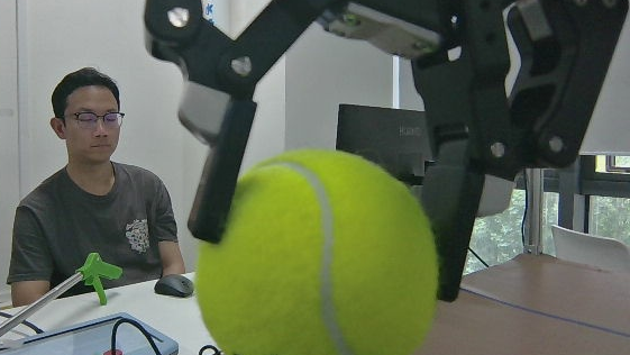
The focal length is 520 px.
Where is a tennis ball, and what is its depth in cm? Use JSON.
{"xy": [317, 288], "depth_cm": 12.5}
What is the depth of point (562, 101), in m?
0.155
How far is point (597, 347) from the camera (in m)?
0.715
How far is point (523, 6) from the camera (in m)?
0.159
